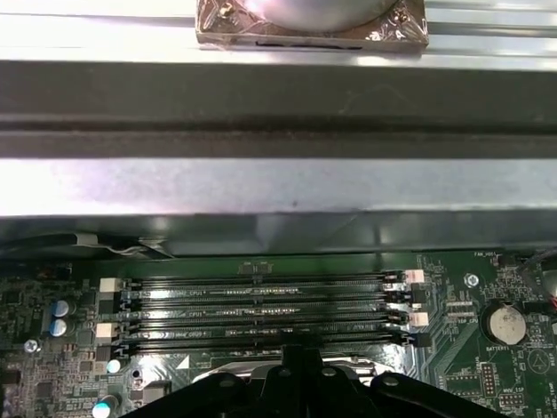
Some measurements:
**Question:** Is the spot at pixel 50,357 in excess of 4.7 inches from the lens? Write 1 for yes and 0 for no.
**Answer:** 1

**Question:** Distance of the spot at pixel 219,297 from the lens?
**Answer:** about 7.2 inches

**Question:** What is the distance between the camera and the spot at pixel 104,390?
**Answer:** about 6.7 inches

